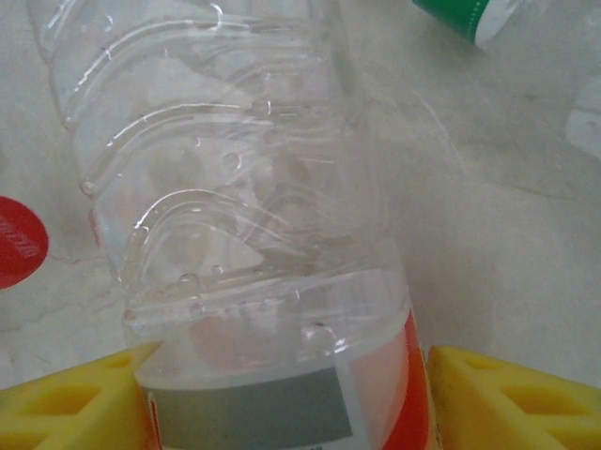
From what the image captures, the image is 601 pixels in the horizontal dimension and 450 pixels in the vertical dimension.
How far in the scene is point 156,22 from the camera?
12.2 cm

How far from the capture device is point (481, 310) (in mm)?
113

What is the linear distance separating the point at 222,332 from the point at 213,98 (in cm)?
8.0

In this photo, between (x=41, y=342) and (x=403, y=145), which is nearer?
(x=403, y=145)

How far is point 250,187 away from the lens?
111 mm

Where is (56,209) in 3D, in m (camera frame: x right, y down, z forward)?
(-0.098, -0.007, 0.149)

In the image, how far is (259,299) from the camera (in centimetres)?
6.9

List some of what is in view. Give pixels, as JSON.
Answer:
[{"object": "ridged clear bottle", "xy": [273, 244]}]

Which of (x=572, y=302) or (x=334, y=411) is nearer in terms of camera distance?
(x=334, y=411)

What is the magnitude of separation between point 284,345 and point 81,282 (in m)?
0.123

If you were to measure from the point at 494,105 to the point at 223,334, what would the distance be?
3.80 inches

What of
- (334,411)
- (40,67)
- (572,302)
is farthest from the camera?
(40,67)

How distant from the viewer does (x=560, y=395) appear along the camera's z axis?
0.067m

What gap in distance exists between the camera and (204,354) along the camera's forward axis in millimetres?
65

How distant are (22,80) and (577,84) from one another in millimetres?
193

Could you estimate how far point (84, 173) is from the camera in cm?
14.0

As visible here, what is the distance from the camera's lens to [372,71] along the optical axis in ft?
0.369

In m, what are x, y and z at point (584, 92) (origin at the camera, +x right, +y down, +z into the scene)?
(0.078, -0.036, 0.099)
